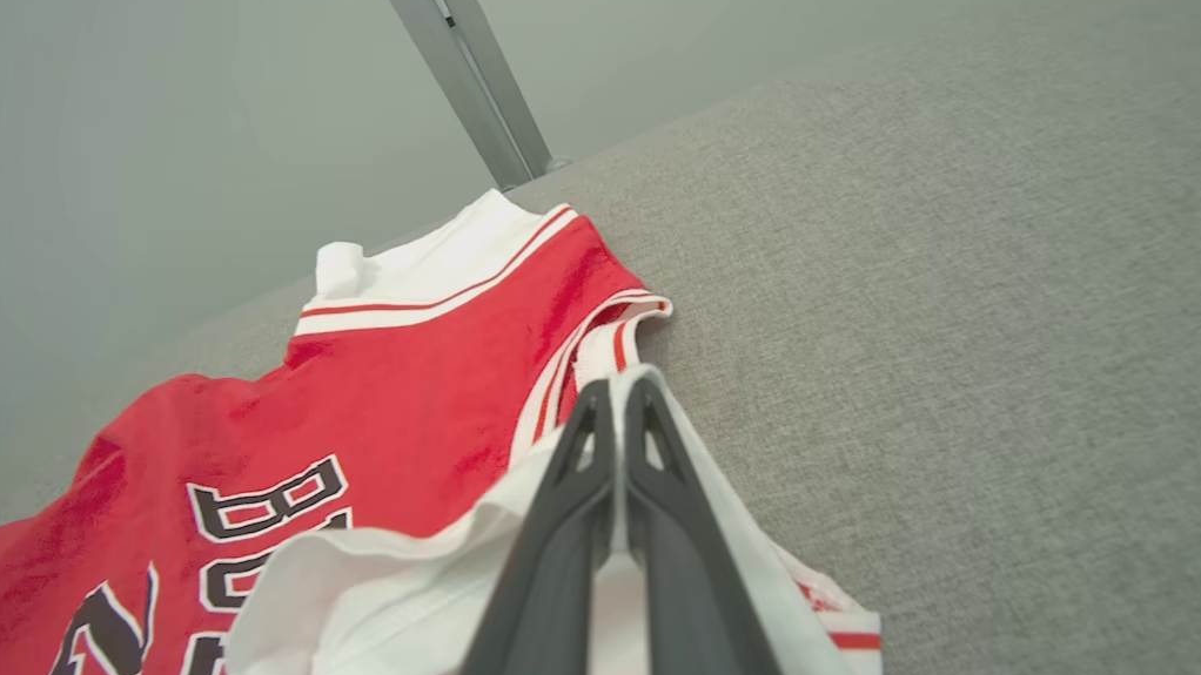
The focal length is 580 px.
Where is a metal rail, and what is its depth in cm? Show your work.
Position in the image: (453, 47)
Endpoints: (425, 64), (490, 26)
Span in the image = sqrt((490 - 425)^2 + (64 - 26)^2) = 75 px
Real span: about 7.3 cm
Distance from the camera = focal length * real span / span in the image = 580 * 7.3 / 75 = 56.5 cm
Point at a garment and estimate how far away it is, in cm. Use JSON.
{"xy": [410, 400], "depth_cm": 24.5}
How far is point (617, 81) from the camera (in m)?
0.590
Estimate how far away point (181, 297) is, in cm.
70.8
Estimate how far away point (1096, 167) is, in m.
0.208
